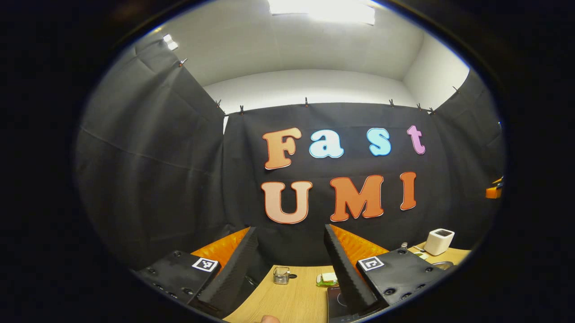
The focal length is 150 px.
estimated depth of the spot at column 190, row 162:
64.1 cm
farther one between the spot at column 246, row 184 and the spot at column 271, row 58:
the spot at column 271, row 58
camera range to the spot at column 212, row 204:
75.7 cm
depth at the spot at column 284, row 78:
214.9 cm
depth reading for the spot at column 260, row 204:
89.5 cm
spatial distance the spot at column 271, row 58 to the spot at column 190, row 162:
239.5 cm
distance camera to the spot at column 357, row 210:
74.5 cm
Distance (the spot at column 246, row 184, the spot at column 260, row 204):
18.5 cm
